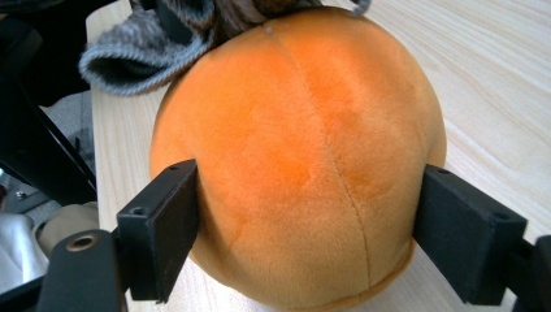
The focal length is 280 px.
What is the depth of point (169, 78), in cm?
11.0
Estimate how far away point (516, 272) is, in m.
0.061
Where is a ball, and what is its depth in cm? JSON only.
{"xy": [299, 156], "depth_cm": 7.1}
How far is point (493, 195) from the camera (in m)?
0.145
